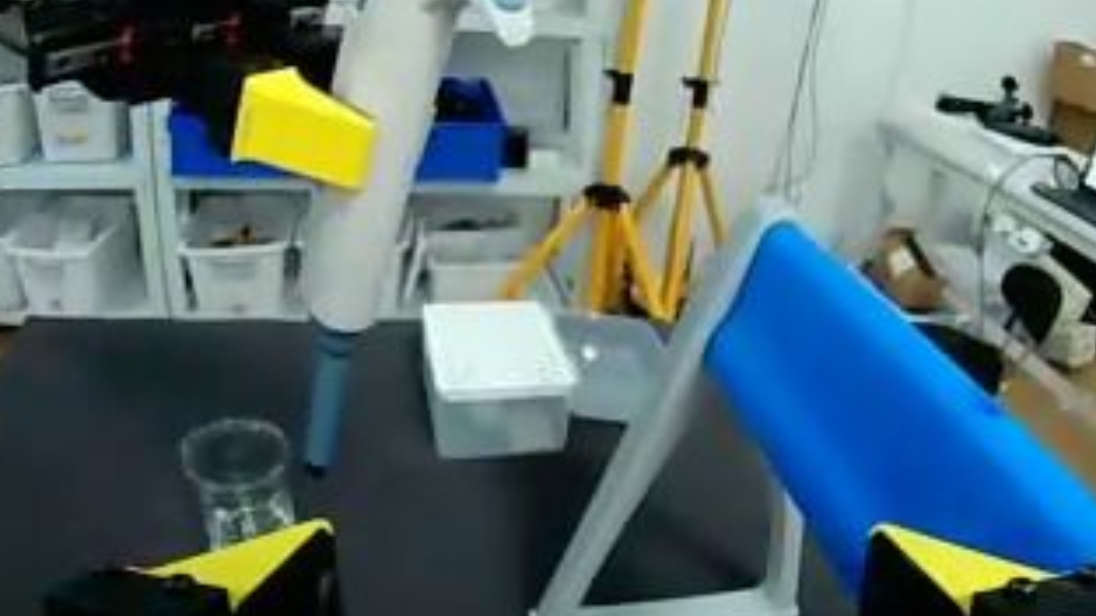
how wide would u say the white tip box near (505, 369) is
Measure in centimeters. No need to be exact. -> I'd say 11 centimeters.
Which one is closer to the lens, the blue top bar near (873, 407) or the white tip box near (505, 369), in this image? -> The nearer one is the blue top bar.
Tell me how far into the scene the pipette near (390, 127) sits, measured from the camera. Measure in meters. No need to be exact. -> Depth: 0.20 meters.
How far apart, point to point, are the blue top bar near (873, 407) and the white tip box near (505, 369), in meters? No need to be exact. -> About 0.37 meters apart.
